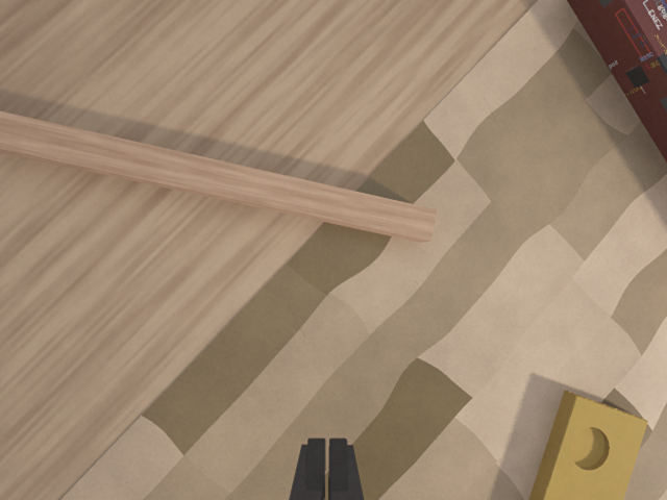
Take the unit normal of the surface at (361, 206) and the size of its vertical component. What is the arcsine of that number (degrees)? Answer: 90
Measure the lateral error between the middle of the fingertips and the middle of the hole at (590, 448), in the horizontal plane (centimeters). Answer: 15
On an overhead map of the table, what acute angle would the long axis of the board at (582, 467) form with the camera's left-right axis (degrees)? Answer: 70
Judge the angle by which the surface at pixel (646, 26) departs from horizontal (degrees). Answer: 2
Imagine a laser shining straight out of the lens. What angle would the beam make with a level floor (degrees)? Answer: 82
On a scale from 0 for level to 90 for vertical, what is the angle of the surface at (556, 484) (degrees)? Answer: 0
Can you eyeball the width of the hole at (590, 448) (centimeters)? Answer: 2
